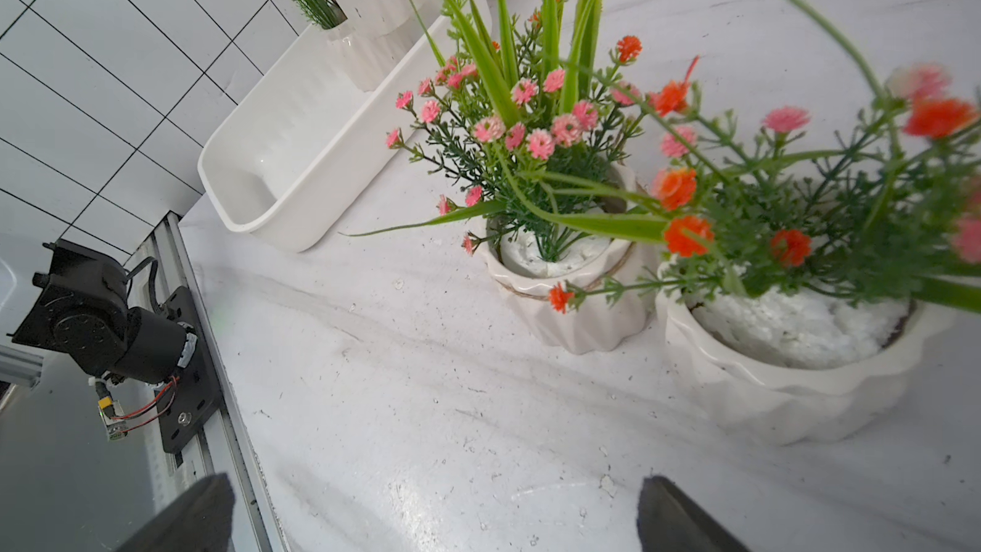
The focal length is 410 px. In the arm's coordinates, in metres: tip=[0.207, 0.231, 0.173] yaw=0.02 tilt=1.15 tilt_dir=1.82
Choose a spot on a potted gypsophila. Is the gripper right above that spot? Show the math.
Potted gypsophila: at (739, 196)
Spot straight below the gripper: (575, 546)
Gap right in the picture ≈ 0.084 m
Gap up in the picture ≈ 0.062 m
Picture right, in the arm's axes = (cos(yaw), sin(yaw)) = (cos(0.02), sin(0.02)) = (1.000, 0.020)
Picture up, in the arm's axes = (-sin(yaw), cos(yaw)) = (-0.020, 1.000)
Move = gap right × picture right + gap up × picture up = 0.084 × (1.000, 0.020) + 0.062 × (-0.020, 1.000) = (0.083, 0.064) m
New position = tip + move = (0.207, 0.231) + (0.083, 0.064) = (0.290, 0.295) m
Length of the move = √(0.083² + 0.064²) = 0.105 m
Lined up (within 0.02 m)? 0.105 ≥ 0.02, so no
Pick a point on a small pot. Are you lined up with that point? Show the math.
Small pot: at (776, 404)
Spot straight below the gripper: (575, 546)
Gap right in the picture ≈ 0.092 m
Gap up in the picture ≈ 0.034 m
Picture right, in the arm's axes = (cos(yaw), sin(yaw)) = (cos(0.02), sin(0.02)) = (1.000, 0.020)
Picture up, in the arm's axes = (-sin(yaw), cos(yaw)) = (-0.020, 1.000)
Move = gap right × picture right + gap up × picture up = 0.092 × (1.000, 0.020) + 0.034 × (-0.020, 1.000) = (0.091, 0.036) m
New position = tip + move = (0.207, 0.231) + (0.091, 0.036) = (0.298, 0.267) m
Length of the move = √(0.091² + 0.036²) = 0.098 m
Lined up (within 0.02 m)? 0.098 ≥ 0.02, so no
